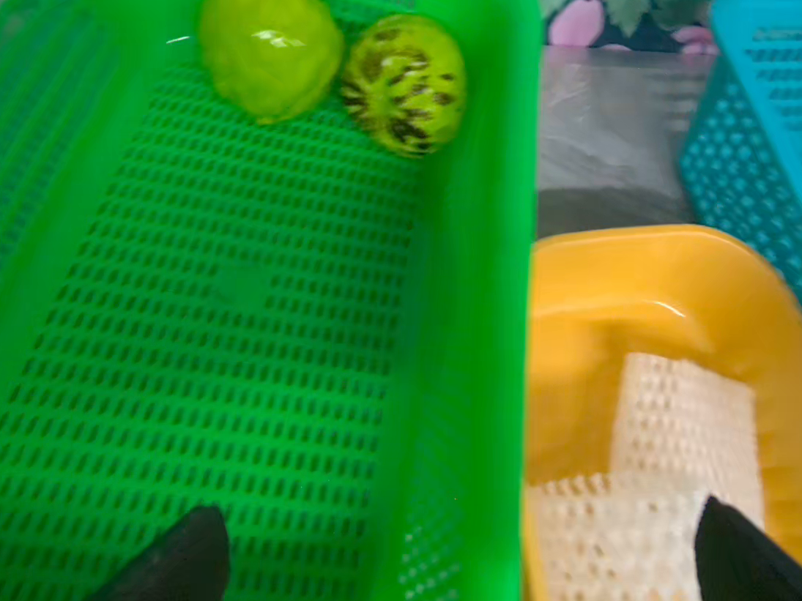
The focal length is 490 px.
[request] How much more forward travel do the fingers need to be level with the green basket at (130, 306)?
A: 14.8 cm
B: 27.4 cm
C: 4.3 cm
D: 8.0 cm
[reply] A
[request] Based on this wrist cam shot, is the green basket left of where the TCP is now?
A: No
B: Yes
[reply] B
